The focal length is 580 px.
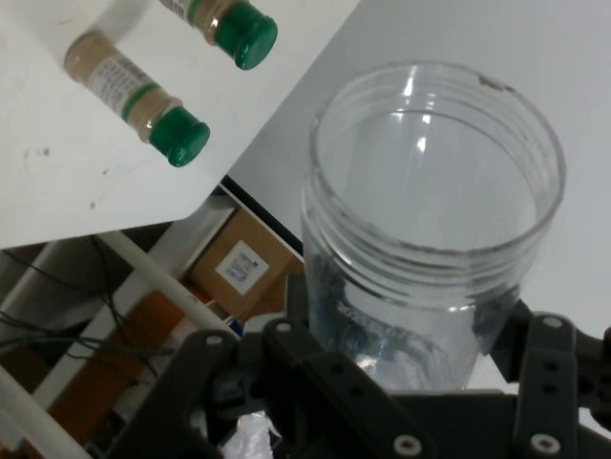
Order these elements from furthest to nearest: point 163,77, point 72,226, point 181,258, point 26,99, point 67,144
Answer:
point 181,258 → point 72,226 → point 163,77 → point 67,144 → point 26,99

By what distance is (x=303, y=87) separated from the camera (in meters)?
1.077

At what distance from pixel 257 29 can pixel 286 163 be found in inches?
30.35

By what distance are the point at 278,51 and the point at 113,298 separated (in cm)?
79.7

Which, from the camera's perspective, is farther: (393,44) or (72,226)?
(393,44)

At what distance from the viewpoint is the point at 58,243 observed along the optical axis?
50.15 inches

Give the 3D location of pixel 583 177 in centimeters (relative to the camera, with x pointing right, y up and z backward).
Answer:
(44.7, 8.2, -93.8)

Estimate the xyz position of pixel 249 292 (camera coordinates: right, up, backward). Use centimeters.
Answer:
(-13.3, -14.9, -135.4)

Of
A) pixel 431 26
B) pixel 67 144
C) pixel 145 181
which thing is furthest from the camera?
pixel 431 26

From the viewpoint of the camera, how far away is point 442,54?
0.980m

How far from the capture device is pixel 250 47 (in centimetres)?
35.2

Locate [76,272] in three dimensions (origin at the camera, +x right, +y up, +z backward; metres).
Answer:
(-0.564, -0.107, -1.429)

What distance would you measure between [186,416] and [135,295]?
120.1cm

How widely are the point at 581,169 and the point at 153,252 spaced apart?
0.858 m

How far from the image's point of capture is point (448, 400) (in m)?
0.116

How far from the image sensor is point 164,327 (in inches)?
49.64

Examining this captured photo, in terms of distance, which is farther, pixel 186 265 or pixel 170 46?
pixel 186 265

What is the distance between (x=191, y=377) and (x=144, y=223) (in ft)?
2.023

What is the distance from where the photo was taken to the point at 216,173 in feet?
2.589

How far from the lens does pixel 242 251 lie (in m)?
1.350

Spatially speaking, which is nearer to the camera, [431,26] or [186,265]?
[431,26]

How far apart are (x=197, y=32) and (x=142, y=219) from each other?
27.7 centimetres

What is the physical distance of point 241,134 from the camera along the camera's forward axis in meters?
0.755
